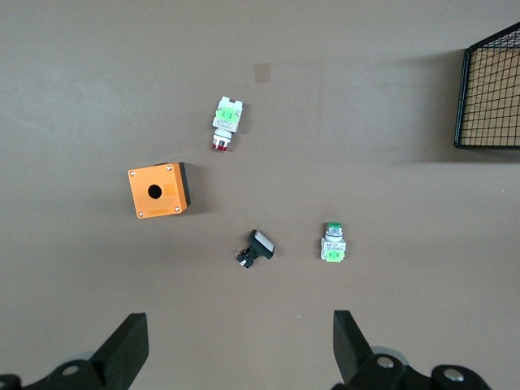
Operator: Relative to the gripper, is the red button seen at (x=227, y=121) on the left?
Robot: yes
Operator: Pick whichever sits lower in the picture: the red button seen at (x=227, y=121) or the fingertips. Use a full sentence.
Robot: The fingertips are lower in the picture.
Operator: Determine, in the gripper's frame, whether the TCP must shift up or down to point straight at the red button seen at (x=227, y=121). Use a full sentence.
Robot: To aim directly at the red button seen at (x=227, y=121), the end effector must shift, in its own frame, up.
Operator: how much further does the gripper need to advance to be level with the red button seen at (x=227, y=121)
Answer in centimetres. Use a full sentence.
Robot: For the fingertips to be even with the red button seen at (x=227, y=121), the arm must advance 34.8 cm.
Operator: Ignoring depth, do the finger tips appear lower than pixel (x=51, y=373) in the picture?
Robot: No.
